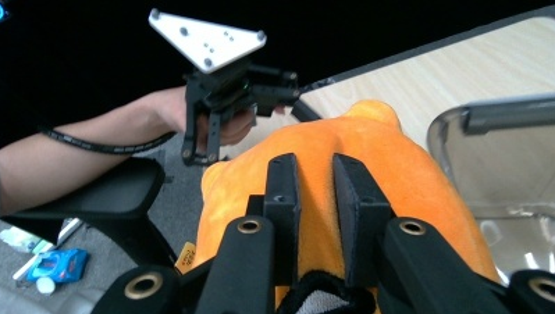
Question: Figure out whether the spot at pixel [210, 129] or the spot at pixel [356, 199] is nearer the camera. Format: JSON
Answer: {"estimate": "spot at pixel [356, 199]"}

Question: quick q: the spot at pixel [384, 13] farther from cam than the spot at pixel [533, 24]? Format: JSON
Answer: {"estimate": true}

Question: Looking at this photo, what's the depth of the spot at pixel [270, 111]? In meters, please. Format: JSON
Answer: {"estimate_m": 0.323}

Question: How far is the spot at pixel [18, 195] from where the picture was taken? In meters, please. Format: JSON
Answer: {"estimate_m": 0.380}

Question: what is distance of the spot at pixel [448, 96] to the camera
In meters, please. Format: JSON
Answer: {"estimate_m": 0.427}

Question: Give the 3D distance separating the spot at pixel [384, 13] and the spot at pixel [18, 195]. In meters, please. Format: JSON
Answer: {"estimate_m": 1.011}

